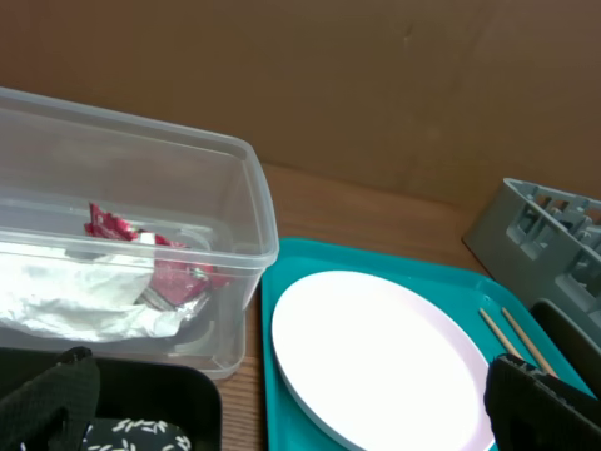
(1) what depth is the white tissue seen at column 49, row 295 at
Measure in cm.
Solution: about 24.7 centimetres
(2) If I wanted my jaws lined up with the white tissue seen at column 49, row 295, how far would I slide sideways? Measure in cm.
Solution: 14.9 centimetres left
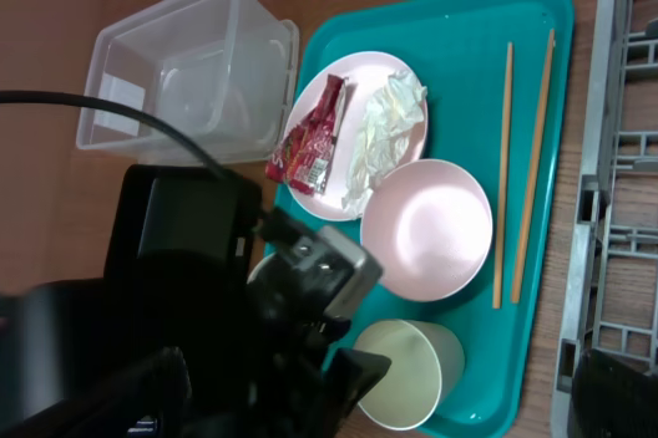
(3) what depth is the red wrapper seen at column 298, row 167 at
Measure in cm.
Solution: about 45.3 centimetres
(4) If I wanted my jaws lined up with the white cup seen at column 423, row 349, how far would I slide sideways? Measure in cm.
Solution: 3.1 centimetres right
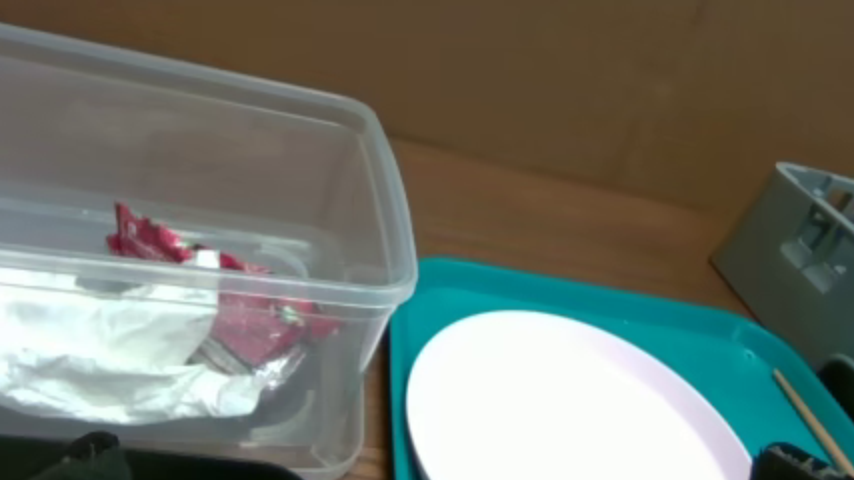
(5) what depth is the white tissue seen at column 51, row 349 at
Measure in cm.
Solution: about 24.7 centimetres
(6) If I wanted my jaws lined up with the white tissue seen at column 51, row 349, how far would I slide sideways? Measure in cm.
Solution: 14.9 centimetres left
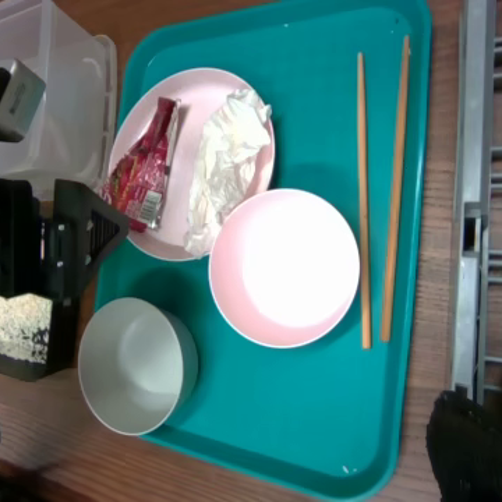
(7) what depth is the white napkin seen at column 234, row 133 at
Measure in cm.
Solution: about 38.9 centimetres
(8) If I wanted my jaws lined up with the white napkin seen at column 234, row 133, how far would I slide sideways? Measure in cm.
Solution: 1.8 centimetres right
